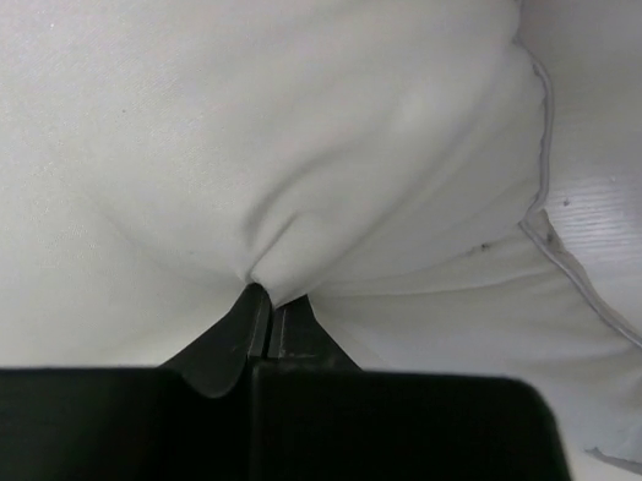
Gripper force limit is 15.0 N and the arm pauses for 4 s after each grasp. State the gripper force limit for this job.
The gripper force limit is 15.0 N.
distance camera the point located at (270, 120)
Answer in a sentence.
From where the picture was taken, the point located at (270, 120) is about 20.5 cm away.
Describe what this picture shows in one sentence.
A black gripper is pinching a piece of white fabric with a grey edge, lying on a pale surface.
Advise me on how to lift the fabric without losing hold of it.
Keep the pinch firm and lift slowly.
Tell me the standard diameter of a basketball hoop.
About 46 cm (18 inches).
